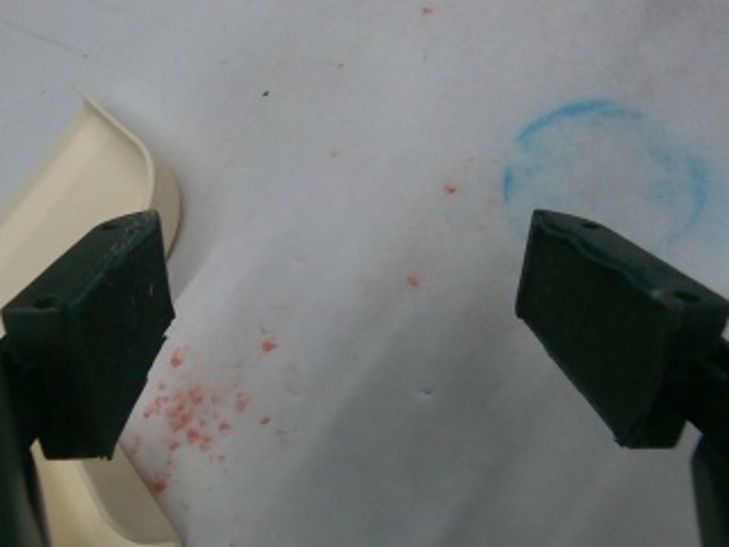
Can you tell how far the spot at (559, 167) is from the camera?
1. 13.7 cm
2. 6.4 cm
1. 13.7 cm
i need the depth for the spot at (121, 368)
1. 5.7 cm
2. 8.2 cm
2. 8.2 cm
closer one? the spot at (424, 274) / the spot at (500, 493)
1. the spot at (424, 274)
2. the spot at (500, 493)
2. the spot at (500, 493)
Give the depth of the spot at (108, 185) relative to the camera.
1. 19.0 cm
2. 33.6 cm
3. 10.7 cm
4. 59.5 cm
1. 19.0 cm
